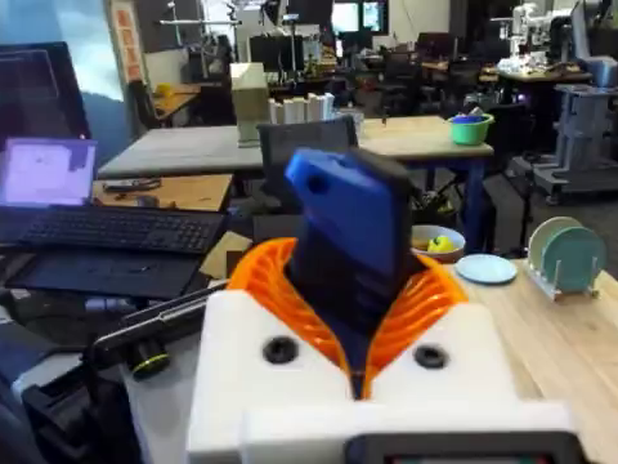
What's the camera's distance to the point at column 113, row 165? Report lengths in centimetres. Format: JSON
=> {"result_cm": 227.8}
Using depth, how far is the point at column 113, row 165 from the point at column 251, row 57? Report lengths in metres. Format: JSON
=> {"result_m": 2.842}
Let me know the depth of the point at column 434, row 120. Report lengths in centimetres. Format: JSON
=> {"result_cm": 295.4}
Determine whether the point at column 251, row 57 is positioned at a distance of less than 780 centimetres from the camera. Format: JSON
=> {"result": true}
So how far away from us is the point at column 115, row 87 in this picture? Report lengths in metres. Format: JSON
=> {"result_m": 2.865}
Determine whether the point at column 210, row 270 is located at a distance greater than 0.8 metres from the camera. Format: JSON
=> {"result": true}
